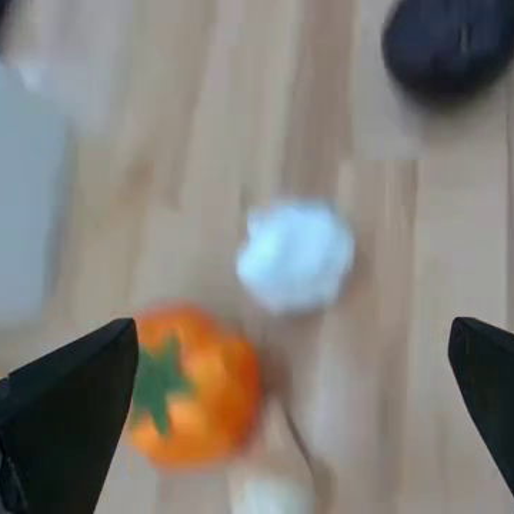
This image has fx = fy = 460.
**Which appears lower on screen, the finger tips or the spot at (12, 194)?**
In the camera image, the finger tips appear lower than the spot at (12, 194).

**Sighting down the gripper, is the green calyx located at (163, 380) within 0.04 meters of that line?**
No.

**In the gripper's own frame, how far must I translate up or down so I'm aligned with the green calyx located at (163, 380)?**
The up/down offset of the green calyx located at (163, 380) from the tool axis, in the gripper frame, is 6.5 centimeters down.

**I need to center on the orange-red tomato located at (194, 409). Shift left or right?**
Should be left.

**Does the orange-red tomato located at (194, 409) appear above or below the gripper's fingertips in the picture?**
The orange-red tomato located at (194, 409) appears below the gripper's fingertips in the picture.

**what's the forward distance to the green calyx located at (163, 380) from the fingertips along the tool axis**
8.0 centimeters along the approach axis.

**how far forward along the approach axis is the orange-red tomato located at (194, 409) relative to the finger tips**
It's 7.0 centimeters.

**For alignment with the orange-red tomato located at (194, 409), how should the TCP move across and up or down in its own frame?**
The gripper should go 3.5 centimeters left and 7.3 centimeters down.

